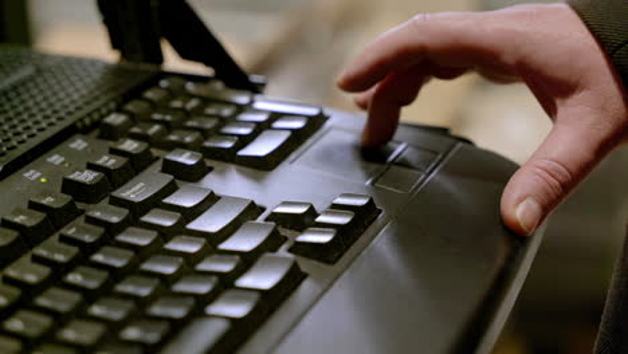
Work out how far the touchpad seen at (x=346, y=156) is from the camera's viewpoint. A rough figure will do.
~19 inches.
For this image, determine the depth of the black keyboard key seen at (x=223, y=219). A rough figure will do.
~17 inches.
